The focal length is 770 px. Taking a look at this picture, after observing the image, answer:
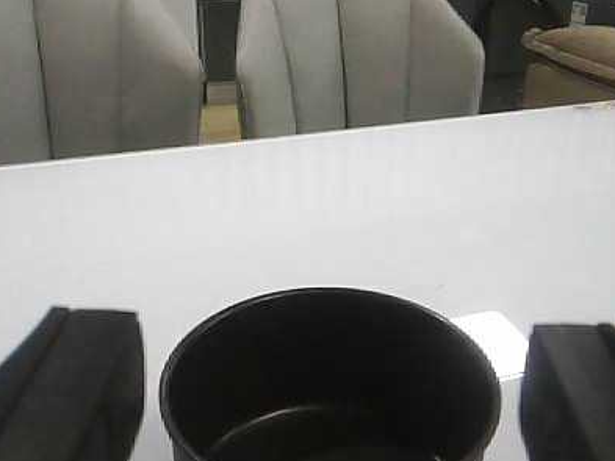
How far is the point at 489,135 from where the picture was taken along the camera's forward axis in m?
0.957

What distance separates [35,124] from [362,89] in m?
0.558

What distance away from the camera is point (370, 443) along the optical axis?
0.465m

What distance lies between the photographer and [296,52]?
4.291 ft

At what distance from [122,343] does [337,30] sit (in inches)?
51.32

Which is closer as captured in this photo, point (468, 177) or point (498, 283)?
point (498, 283)

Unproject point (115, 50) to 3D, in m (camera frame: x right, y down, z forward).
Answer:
(-0.307, -0.288, 1.227)

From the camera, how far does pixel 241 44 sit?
4.022 feet

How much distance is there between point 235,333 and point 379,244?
271 millimetres

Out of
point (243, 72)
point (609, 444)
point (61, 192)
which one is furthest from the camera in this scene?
point (243, 72)

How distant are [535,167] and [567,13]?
1180 millimetres

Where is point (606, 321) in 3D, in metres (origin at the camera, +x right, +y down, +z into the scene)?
(0.229, 0.069, 0.588)

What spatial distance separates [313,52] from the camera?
1.327m

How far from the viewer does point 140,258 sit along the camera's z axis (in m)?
0.666

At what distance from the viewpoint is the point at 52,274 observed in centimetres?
64.4

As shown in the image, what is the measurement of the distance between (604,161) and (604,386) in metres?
0.854

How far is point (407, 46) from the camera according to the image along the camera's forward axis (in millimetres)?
1354

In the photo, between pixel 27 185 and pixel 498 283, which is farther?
pixel 27 185

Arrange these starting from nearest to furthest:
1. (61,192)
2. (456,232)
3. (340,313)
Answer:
(340,313)
(456,232)
(61,192)

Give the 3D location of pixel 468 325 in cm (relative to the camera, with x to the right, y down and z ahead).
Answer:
(12.1, 7.2, 57.9)

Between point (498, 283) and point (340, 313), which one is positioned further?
point (498, 283)

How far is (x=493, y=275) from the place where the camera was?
2.129 ft

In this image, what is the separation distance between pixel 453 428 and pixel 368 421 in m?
0.064
